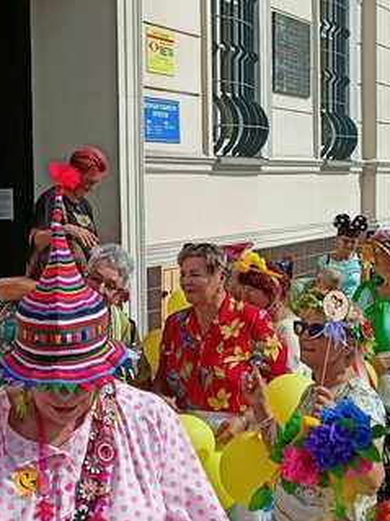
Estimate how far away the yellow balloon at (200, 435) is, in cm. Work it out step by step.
Opposite edges: (186, 413), (207, 457)
Physical size: about 19.0 cm
Apparent size = sqrt((207 - 186)^2 + (457 - 413)^2) = 49 px
Focal length: about 1000 px
Distance from the camera = focal length * physical size / apparent size = 1000 * 19.0 / 49 = 387.8 cm
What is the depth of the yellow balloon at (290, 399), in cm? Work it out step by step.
Opposite edges: (302, 372), (271, 415)
Physical size: about 20.9 cm
Apparent size = sqrt((302 - 271)^2 + (415 - 372)^2) = 53 px
Distance from the camera = focal length * physical size / apparent size = 1000 * 20.9 / 53 = 394.3 cm
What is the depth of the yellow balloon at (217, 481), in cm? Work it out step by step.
Opposite edges: (212, 452), (228, 512)
Physical size: about 24.4 cm
Apparent size = sqrt((228 - 212)^2 + (512 - 452)^2) = 62 px
Distance from the camera = focal length * physical size / apparent size = 1000 * 24.4 / 62 = 393.5 cm
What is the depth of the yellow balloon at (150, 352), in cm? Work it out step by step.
Opposite edges: (155, 328), (150, 377)
Physical size: about 25.0 cm
Apparent size = sqrt((155 - 150)^2 + (377 - 328)^2) = 49 px
Distance from the camera = focal length * physical size / apparent size = 1000 * 25.0 / 49 = 510.2 cm
